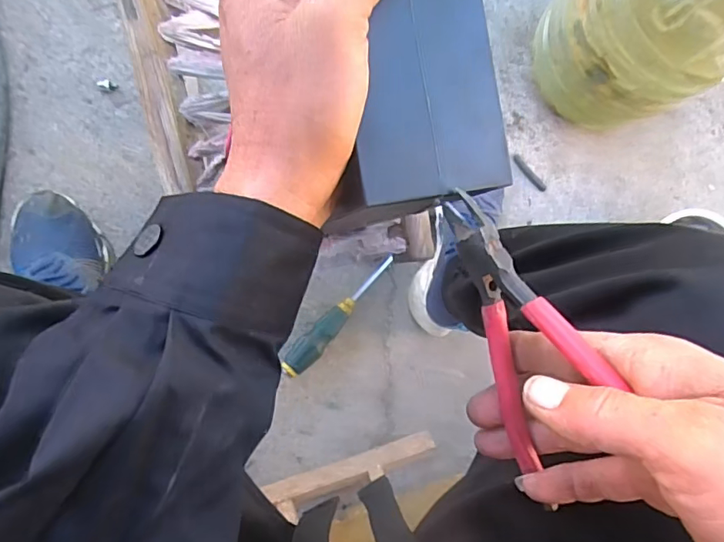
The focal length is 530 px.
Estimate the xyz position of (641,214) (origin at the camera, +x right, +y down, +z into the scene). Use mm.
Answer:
(442, -90, 845)

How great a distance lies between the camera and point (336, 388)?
0.75 m

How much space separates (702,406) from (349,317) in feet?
1.93

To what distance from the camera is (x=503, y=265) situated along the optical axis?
224 mm

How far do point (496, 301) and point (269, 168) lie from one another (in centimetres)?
11.4

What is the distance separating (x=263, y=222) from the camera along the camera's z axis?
20.7 cm

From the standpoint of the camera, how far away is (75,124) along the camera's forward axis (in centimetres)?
69.8

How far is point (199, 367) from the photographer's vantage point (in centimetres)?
19.3

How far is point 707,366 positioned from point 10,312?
27.0cm

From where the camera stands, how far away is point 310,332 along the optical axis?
0.72m

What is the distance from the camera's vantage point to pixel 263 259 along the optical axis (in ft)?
0.68

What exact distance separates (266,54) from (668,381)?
185 millimetres

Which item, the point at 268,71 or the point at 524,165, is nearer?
the point at 268,71

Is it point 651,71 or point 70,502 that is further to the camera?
point 651,71

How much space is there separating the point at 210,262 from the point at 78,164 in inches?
23.81

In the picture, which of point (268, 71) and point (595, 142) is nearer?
point (268, 71)

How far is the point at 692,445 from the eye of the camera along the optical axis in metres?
0.16

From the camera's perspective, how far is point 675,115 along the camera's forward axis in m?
0.84

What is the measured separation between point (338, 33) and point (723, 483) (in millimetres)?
187

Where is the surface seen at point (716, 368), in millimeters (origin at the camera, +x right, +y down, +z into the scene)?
(114, 31, 172)

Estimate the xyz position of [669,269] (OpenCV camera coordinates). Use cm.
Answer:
(16.6, -0.1, 28.8)

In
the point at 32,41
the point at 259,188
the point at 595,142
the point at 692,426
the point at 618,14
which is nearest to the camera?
the point at 692,426

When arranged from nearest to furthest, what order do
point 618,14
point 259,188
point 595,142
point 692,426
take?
point 692,426
point 259,188
point 618,14
point 595,142
